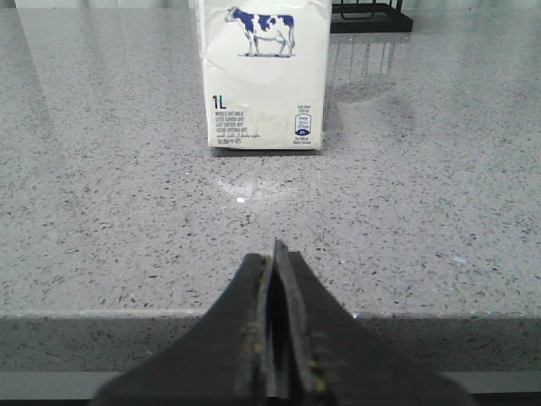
Compute the depth of the milk carton at [265, 77] in camera coordinates.
25 centimetres
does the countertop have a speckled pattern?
yes, the countertop is speckled.
From the camera's point of view, how much farther is the grey speckled countertop at [109, 211] than pixel [204, 296]?
5 centimetres
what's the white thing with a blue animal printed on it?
a milk carton
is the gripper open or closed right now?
it looks closed
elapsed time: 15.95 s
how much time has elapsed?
15.95 s have elapsed.
